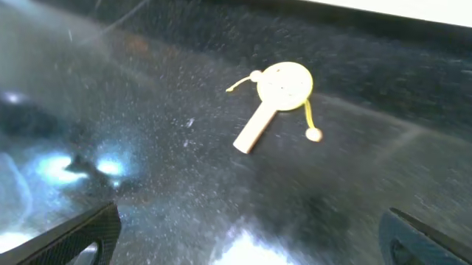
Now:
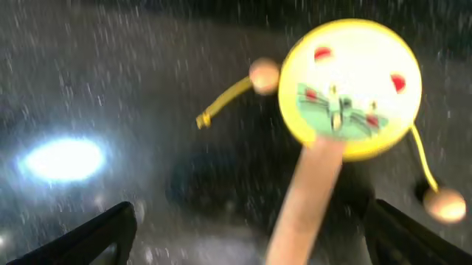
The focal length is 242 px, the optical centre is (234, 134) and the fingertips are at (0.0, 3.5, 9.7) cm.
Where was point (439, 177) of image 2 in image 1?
[317, 127]
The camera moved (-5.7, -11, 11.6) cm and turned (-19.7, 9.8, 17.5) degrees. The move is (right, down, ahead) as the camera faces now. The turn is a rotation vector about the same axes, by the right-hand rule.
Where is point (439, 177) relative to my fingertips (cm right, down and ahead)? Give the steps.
Match in image 1: (317, 127)
Lens distortion: small
Without the rotation = (317, 127) rotated by (19.7, -9.8, -17.5) degrees = (259, 22)
Parallax in x = 259 - 439 = -180 px
Pixels from centre = 259 - 234 = 25 px
Depth = (focal length * move right - pixels from centre * move ahead) / parallax = (242 * (-5.7) - 25 * 11.6) / (-180) = (-1379.4 - 290) / (-180) = -1669.4 / (-180) = 9.3 cm
Right of the camera = (x - centre x) * depth / focal length = (439 - 234) * 9.3 / 242 = 7.9 cm
Down from the camera = (y - centre y) * depth / focal length = (177 - 134) * 9.3 / 242 = 1.7 cm
From the fingertips = (right, down, depth) - fingertips = (7.9, 1.7, 9.3) - (0.0, 3.5, 9.7) = (7.9, -1.8, -0.4) cm
If I closed now, would that point be between the fingertips? no
